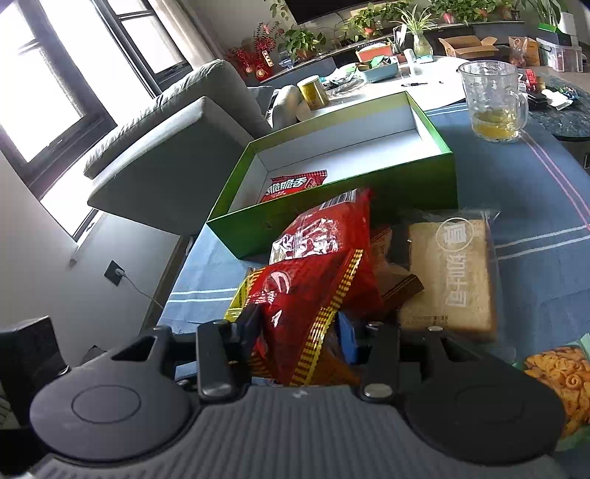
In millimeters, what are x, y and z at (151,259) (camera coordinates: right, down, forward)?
(-743, 75, 1248)

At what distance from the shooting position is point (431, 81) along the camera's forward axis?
2.386 feet

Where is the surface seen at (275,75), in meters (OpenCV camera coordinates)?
(-0.194, -1.487, 2.072)

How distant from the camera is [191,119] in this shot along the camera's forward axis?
1.664ft

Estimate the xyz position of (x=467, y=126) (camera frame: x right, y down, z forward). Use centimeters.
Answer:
(26.0, -18.2, 33.2)

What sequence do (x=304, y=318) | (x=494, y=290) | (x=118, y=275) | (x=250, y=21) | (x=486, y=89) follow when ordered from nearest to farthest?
1. (x=304, y=318)
2. (x=494, y=290)
3. (x=486, y=89)
4. (x=118, y=275)
5. (x=250, y=21)

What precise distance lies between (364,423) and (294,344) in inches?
2.94

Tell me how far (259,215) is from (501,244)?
0.248m

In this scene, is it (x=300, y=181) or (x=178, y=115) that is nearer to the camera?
(x=300, y=181)

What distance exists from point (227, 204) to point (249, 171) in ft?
0.306

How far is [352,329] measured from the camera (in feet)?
0.327

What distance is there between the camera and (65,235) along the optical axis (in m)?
0.818

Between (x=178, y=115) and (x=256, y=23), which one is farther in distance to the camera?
(x=256, y=23)

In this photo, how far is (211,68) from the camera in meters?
0.538

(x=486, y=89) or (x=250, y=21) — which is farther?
(x=250, y=21)

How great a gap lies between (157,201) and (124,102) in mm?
1162

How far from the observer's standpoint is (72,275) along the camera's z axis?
813 mm

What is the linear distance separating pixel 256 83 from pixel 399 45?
155.3 centimetres

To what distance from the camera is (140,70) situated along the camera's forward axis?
140.5 cm

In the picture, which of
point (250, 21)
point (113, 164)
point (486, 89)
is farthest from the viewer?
point (250, 21)

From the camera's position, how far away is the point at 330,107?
887mm

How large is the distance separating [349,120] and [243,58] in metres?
2.199

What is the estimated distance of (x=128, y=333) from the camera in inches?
39.57
